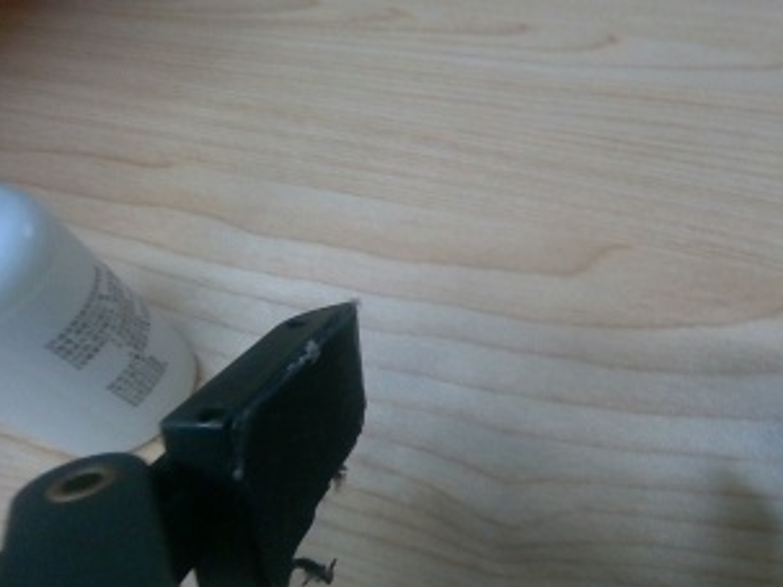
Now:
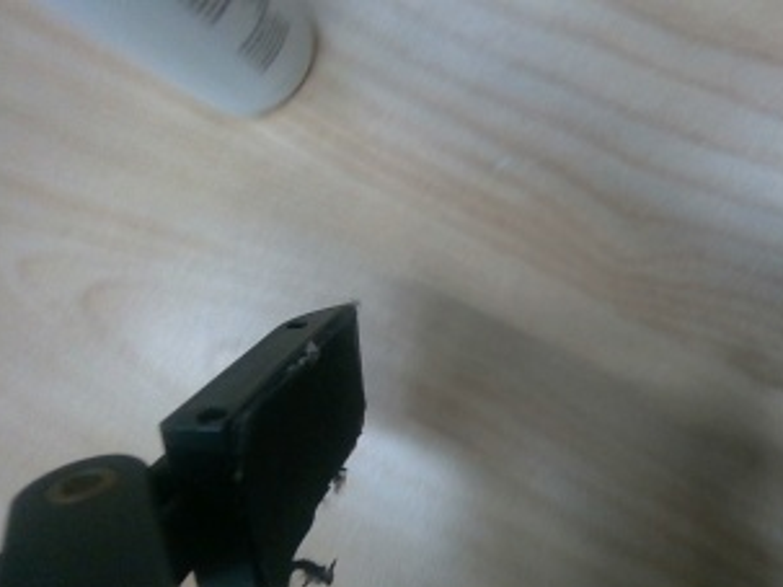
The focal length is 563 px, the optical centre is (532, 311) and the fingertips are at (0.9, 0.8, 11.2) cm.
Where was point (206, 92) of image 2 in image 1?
[74, 431]
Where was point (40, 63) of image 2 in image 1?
out of view
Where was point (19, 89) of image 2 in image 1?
out of view
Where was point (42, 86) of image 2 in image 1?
out of view
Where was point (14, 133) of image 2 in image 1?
out of view
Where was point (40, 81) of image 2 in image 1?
out of view
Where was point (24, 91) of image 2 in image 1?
out of view
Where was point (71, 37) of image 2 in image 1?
out of view
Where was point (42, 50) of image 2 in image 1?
out of view
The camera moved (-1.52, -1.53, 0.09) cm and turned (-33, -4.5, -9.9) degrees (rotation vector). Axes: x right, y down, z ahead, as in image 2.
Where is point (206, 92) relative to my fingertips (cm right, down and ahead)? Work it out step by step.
In image 1: (74, 431)
Lens distortion: small
Without the rotation = (74, 431) rotated by (33, 4.5, 9.9) degrees = (123, 17)
Shift in x = 123 - 206 = -83 px
Pixels from centre = 123 - 532 = -409 px
Depth = (focal length · move right - pixels from centre · move ahead) / shift = (563 · (-1.52) - (-409) · 0.09) / (-83) = (-855.76 - (-36.81)) / (-83) = -818.95 / (-83) = 9.9 cm
Right of the camera = (x - centre x) · depth / focal length = (206 - 532) · 9.9 / 563 = -5.7 cm
Down from the camera = (y - centre y) · depth / focal length = (92 - 311) · 9.9 / 563 = -3.9 cm
From the fingertips = (right, down, depth) - fingertips = (-5.7, -3.9, 9.9) - (0.9, 0.8, 11.2) = (-6.6, -4.7, -1.3) cm
Between the fingers? no
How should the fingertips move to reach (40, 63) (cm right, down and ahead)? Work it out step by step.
In image 1: out of view, so can't triangulate
Estimated depth ≈ 11.8 cm
Right of the camera = (x - centre x) · depth / focal length = (40 - 532) · 11.8 / 563 = -10.3 cm
Down from the camera = (y - centre y) · depth / focal length = (63 - 311) · 11.8 / 563 = -5.2 cm
From the fingertips = (right, down, depth) - fingertips = (-10.3, -5.2, 11.8) - (0.9, 0.8, 11.2) = (-11.2, -6.0, 0.6) cm
Between the fingers? no
